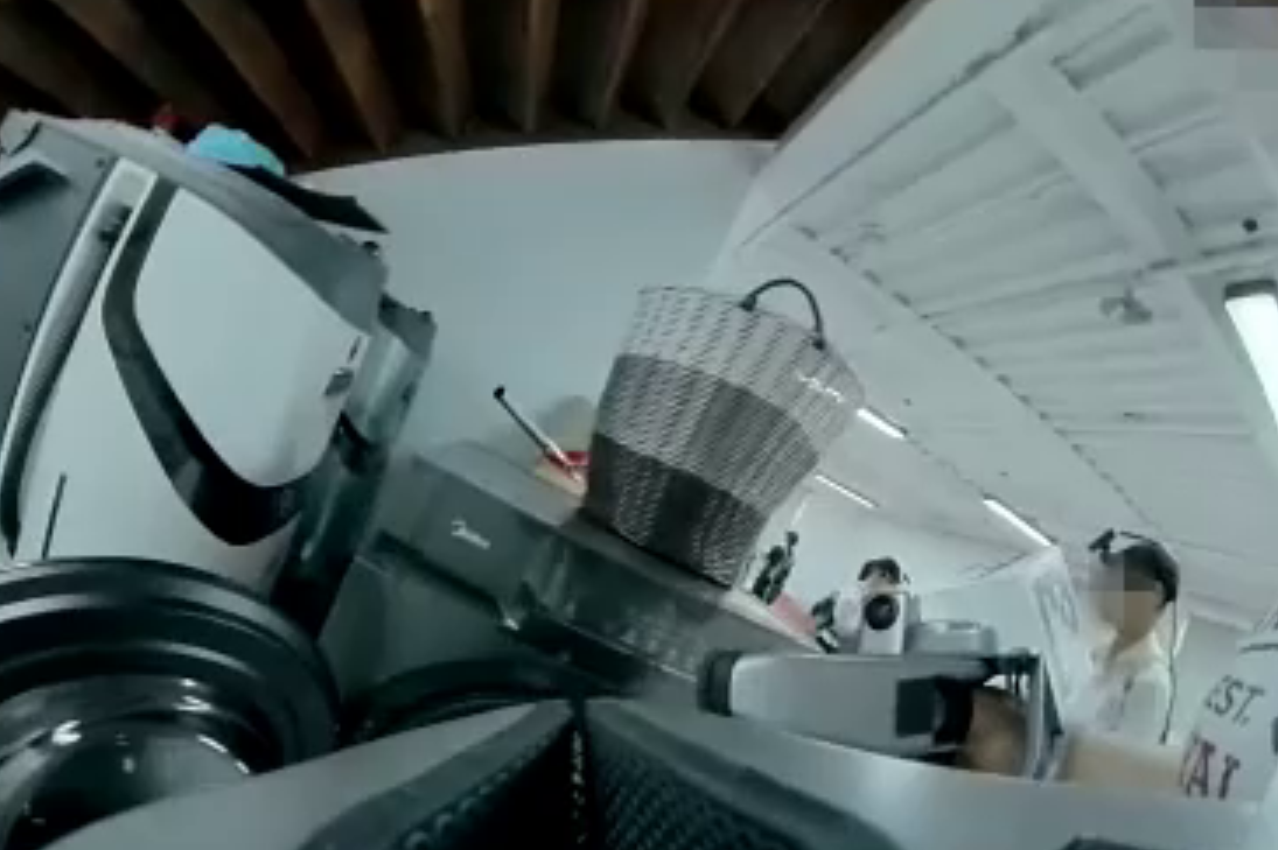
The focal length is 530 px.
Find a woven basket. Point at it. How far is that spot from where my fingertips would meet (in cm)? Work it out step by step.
Where the fingertips would meet: pixel (600, 691), depth ≈ 11.0 cm
Woven basket: pixel (723, 404), depth ≈ 76.6 cm
Forward = object depth − fingertip depth = 76.6 − 11.0 = 65.6 cm
Right of the fingertips ≈ 22.7 cm
Down from the fingertips ≈ -11.9 cm
Straight-line distance = √(forward² + right² + down²) = √(65.6² + 22.7² + (-11.9)²) = 70.4 cm
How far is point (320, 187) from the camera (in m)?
1.759
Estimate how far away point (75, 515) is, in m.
0.555
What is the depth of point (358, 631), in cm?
56.3
